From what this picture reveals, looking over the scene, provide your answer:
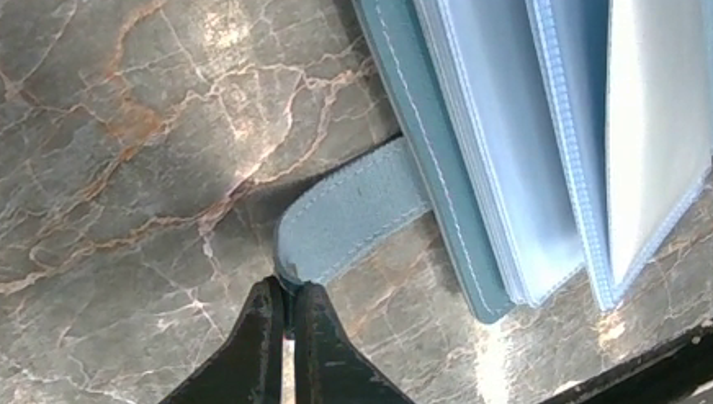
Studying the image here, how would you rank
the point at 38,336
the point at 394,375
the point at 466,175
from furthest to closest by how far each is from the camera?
the point at 394,375
the point at 466,175
the point at 38,336

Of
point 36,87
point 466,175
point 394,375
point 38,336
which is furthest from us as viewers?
point 394,375

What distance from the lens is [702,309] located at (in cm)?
25.9

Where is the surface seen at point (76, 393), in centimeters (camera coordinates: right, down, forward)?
(-6.4, 4.4, 15.6)

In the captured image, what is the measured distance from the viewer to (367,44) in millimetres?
154

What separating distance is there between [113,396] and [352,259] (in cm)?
6.5

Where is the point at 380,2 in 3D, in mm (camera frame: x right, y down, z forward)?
(4, -40, 143)

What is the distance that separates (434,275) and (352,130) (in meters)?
0.052

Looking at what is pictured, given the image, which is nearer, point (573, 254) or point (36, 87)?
point (36, 87)

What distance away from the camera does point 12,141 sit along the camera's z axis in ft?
0.418

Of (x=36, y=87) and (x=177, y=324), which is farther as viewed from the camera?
(x=177, y=324)

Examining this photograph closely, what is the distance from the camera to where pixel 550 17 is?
137 mm

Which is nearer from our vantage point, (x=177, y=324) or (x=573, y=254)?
(x=177, y=324)

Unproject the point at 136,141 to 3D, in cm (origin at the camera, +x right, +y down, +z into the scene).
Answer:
(-4.4, -1.2, 13.9)

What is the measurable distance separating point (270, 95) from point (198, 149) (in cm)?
1.9

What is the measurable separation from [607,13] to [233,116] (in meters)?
0.078

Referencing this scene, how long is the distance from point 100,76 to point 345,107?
0.175 ft

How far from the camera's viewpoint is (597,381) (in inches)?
10.16

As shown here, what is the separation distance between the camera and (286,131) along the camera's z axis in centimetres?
15.4

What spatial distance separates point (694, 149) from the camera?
7.30 inches

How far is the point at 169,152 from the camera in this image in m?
0.143

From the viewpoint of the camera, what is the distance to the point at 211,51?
0.138 meters

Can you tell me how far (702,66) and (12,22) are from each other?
0.516 feet
